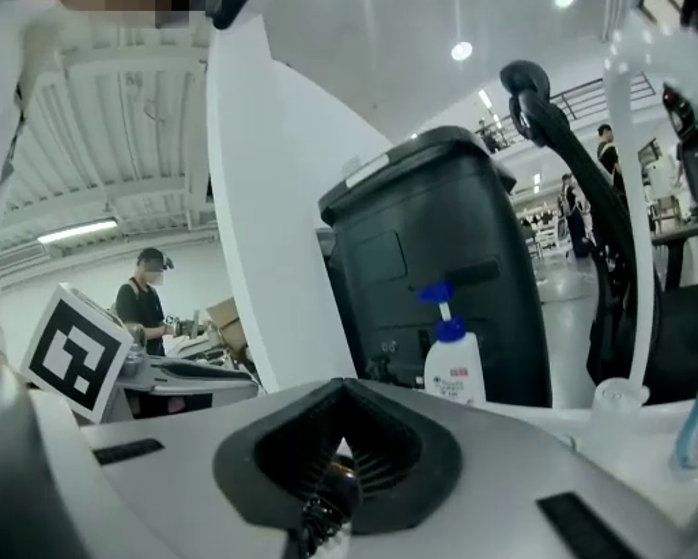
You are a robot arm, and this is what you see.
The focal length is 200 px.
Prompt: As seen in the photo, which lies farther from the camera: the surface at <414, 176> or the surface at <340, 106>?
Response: surface at <340, 106>

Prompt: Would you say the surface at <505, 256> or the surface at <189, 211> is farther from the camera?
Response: surface at <189, 211>

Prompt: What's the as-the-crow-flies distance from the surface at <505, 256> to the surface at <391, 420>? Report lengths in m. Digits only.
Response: 0.476

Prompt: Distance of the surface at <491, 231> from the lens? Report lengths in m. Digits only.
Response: 0.402

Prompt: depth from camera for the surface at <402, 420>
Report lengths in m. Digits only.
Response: 0.066

